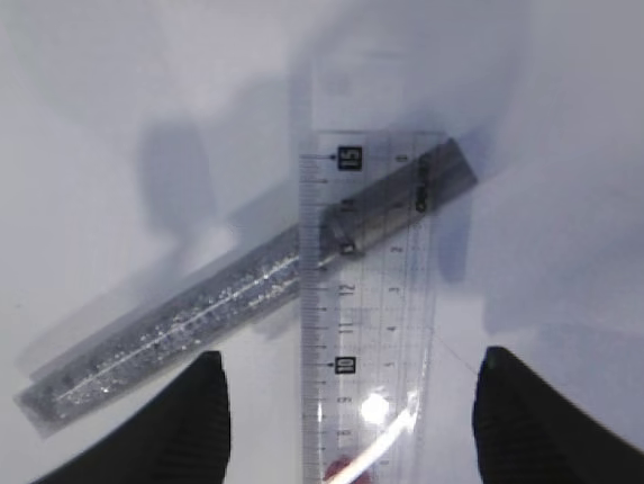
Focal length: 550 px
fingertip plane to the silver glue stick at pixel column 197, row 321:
18 millimeters
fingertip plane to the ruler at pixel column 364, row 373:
22 millimeters
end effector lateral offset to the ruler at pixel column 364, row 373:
4 millimeters right
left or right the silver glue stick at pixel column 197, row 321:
left
